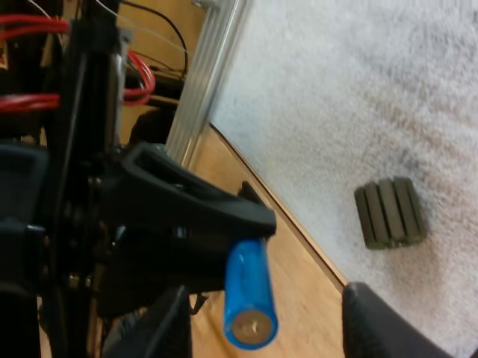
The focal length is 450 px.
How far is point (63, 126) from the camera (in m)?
0.173
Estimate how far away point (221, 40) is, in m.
0.571
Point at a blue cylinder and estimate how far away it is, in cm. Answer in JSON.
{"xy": [251, 324], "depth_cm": 14.9}
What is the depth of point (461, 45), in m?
0.301
